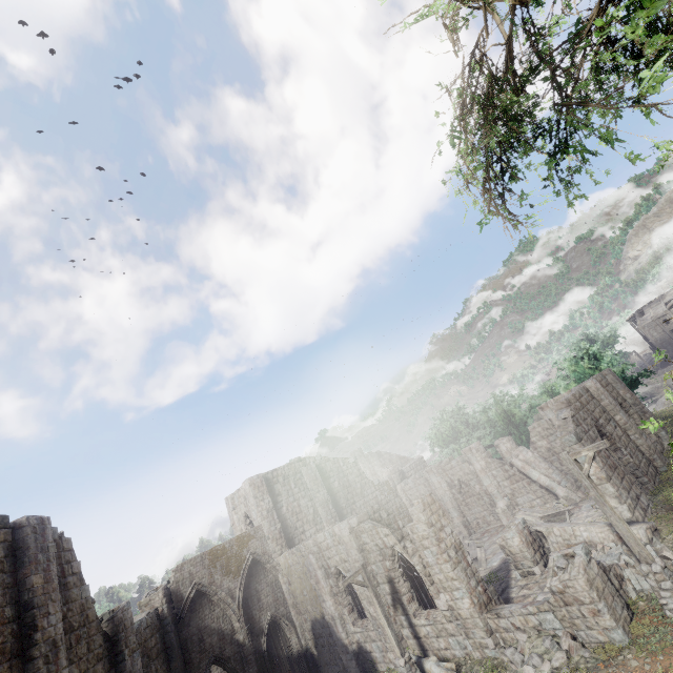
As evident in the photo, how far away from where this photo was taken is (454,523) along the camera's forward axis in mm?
28984

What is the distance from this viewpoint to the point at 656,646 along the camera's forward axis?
29.7 feet

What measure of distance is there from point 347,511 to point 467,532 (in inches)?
400

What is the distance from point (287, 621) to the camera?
22.5 metres

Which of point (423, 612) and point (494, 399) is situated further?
point (494, 399)

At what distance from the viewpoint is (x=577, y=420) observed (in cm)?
1783

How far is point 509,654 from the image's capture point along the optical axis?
11398 millimetres

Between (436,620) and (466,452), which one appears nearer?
(436,620)

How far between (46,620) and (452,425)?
43678 millimetres

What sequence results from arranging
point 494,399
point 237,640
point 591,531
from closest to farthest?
point 591,531 < point 237,640 < point 494,399

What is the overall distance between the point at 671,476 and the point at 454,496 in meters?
15.5

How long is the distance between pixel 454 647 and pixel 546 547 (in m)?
6.83

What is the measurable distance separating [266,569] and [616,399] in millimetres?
27130

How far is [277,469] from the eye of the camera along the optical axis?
28828 millimetres

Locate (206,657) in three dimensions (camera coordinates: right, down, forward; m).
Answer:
(-7.41, 18.33, 19.20)

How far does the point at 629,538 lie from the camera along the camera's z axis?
1047 cm

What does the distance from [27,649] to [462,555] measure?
1543 centimetres

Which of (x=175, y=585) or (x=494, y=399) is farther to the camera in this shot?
(x=494, y=399)

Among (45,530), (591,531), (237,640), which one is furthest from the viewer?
(237,640)

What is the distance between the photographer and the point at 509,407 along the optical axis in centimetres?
3525

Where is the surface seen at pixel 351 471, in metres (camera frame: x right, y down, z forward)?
(1.48, 13.08, 32.56)

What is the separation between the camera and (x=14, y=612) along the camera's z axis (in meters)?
10.7

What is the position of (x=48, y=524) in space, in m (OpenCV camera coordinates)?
(-11.11, 7.25, 13.00)
